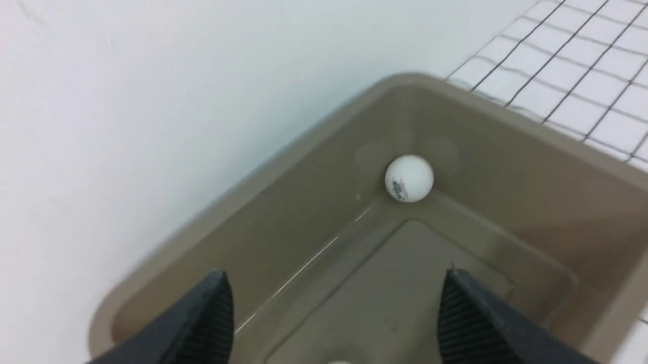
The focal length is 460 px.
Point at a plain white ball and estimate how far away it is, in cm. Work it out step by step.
Location: (408, 176)
Opposite edges: (385, 178), (433, 178)
Size in the image = 433 - 385 = 48 px
True size ≈ 4.0 cm
Distance = focal length × true size / size in the image = 460 × 4.0 / 48 = 38.3 cm
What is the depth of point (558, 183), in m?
0.32
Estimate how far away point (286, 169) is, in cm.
32.1
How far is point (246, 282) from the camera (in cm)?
33.4
